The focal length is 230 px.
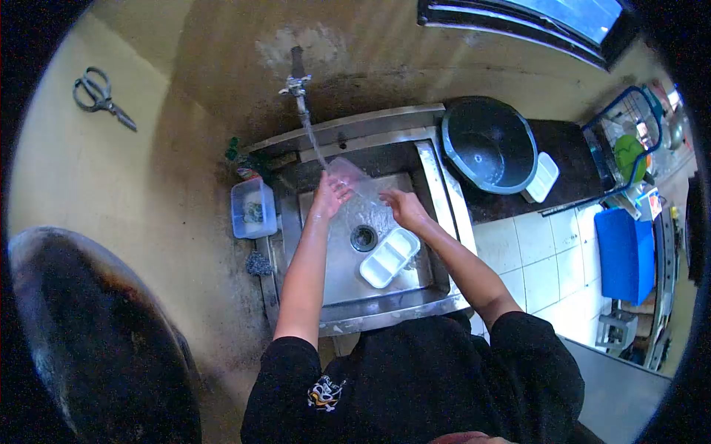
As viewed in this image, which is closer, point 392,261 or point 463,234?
point 463,234

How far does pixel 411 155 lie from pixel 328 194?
1.326 feet

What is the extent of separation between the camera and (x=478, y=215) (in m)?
0.748

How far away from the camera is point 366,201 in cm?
90.4

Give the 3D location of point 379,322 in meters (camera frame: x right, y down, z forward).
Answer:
(0.071, 0.261, 0.602)

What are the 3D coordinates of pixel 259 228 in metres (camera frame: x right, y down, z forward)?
(-0.294, -0.005, 0.659)

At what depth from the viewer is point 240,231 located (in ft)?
2.050

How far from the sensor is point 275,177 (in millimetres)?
671

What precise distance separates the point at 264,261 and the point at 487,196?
0.800m

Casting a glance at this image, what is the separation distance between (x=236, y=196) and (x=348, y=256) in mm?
474

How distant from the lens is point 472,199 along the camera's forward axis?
732 millimetres

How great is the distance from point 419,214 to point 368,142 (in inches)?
14.01

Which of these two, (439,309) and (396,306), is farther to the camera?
(396,306)

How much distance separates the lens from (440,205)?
26.14 inches

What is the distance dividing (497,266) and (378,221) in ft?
3.233

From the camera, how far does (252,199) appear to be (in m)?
0.676

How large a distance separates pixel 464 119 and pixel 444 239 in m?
0.501

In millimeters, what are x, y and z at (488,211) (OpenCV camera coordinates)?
(506, -69, 747)

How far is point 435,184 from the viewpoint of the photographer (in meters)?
0.677

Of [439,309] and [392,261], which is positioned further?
[392,261]

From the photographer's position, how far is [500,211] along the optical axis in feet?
2.521
